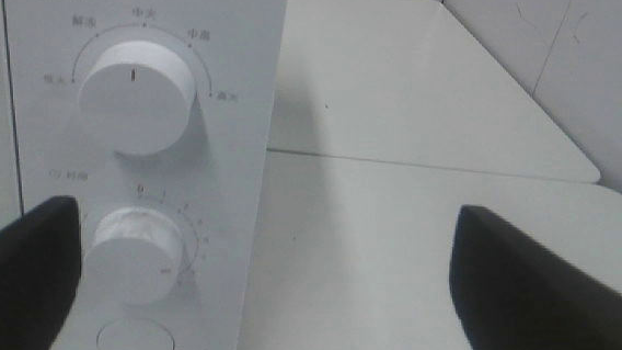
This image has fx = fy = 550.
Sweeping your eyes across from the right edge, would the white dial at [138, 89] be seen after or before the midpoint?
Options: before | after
after
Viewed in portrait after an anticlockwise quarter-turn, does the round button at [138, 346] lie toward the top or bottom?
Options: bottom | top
bottom
